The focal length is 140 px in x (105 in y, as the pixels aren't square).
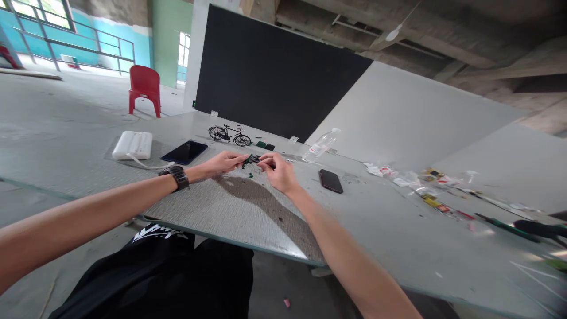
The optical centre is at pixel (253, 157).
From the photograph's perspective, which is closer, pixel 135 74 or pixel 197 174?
pixel 197 174

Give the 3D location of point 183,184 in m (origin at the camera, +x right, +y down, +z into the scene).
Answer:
(-0.146, 0.076, 0.287)

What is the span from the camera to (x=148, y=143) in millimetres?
393

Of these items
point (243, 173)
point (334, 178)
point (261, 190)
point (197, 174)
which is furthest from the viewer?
point (334, 178)

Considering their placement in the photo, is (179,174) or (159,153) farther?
(159,153)

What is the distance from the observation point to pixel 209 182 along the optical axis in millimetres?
350

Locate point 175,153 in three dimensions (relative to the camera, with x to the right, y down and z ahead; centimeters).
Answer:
(-23.1, -1.3, 41.0)

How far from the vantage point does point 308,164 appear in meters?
0.643

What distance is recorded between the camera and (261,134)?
2.677 feet

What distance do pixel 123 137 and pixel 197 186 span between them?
28.2 centimetres

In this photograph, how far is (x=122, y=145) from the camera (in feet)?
1.135

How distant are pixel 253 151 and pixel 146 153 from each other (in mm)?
360

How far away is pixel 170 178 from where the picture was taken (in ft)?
0.865

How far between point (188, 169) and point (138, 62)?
5839mm

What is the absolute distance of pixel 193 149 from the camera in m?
0.460

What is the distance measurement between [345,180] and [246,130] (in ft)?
1.940

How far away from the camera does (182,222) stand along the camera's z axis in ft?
0.801

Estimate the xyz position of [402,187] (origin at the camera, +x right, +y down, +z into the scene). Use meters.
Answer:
(0.851, 0.231, 0.777)

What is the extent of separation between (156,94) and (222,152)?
8.476 feet

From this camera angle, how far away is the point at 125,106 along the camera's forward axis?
2.270m

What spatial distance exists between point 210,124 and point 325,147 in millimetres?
591

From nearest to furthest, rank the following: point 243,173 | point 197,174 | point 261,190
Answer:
point 197,174
point 261,190
point 243,173

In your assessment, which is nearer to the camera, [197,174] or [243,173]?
[197,174]
